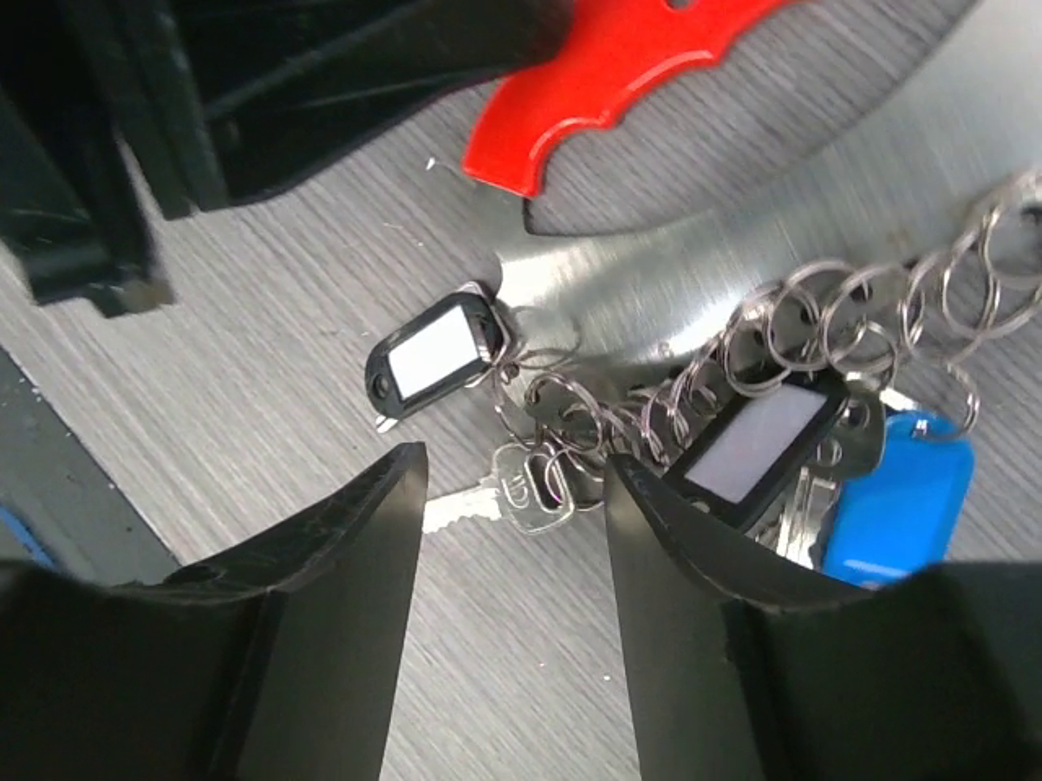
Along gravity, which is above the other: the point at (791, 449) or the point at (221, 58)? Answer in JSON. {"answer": "point at (221, 58)"}
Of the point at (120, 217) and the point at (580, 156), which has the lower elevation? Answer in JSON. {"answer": "point at (580, 156)"}
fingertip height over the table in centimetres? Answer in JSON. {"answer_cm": 1.7}
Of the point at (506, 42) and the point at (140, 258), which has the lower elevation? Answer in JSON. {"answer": "point at (506, 42)"}
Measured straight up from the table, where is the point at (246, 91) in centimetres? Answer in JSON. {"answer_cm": 7.3}
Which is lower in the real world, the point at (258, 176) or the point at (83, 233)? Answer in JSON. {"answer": "point at (258, 176)"}
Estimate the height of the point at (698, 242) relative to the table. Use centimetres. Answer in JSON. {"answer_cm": 0.0}
